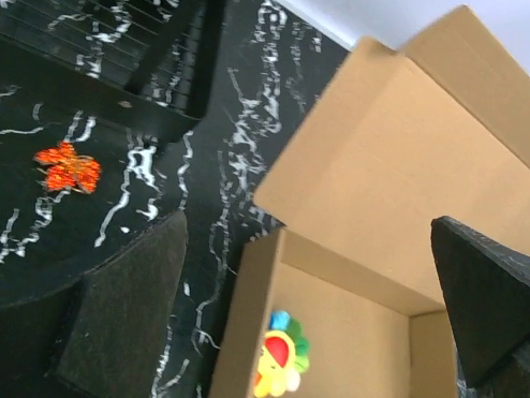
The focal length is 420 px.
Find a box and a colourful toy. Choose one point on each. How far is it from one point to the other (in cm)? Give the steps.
Box: at (425, 131), depth: about 38.7 cm
Colourful toy: at (284, 356), depth: about 36.7 cm
Gap in the image plane: about 23.8 cm
Depth gap = 38.7 - 36.7 = 2.0 cm
Distance = sqrt(gap in the image plane^2 + depth gap^2) = sqrt(23.8^2 + 2.0^2) = 23.9 cm
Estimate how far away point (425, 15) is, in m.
0.640
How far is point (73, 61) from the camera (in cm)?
36.2
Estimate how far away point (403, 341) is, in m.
0.508
